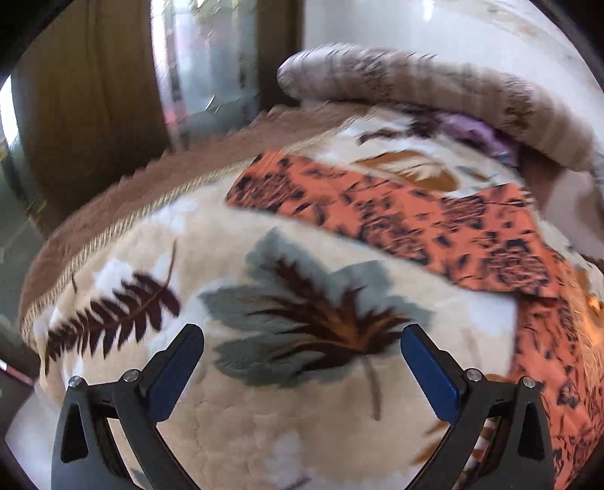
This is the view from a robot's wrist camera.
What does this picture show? A two-fingered gripper is held over a leaf-patterned blanket, with an orange floral cloth lying on it and a rolled-up patterned fabric behind.
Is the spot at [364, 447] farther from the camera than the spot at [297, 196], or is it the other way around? The spot at [297, 196]
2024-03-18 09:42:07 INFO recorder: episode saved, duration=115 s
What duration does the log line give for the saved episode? The log line gives a duration of 115 s.
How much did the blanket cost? Can't tell from the photo.
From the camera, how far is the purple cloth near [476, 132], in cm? Approx. 29.9 cm
